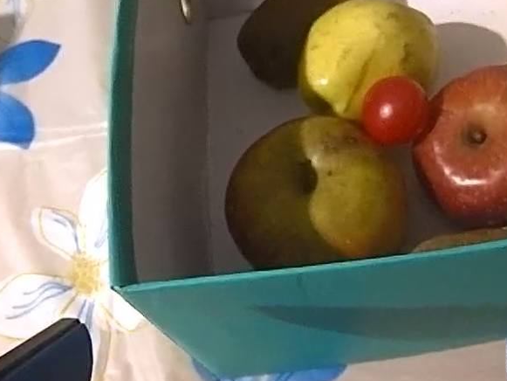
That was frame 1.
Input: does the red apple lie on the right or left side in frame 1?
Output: Right
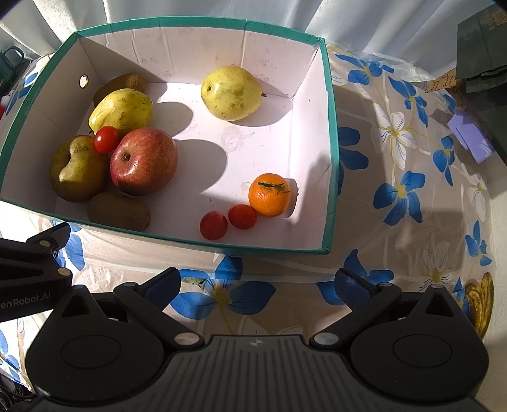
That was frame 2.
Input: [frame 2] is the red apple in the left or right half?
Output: Left
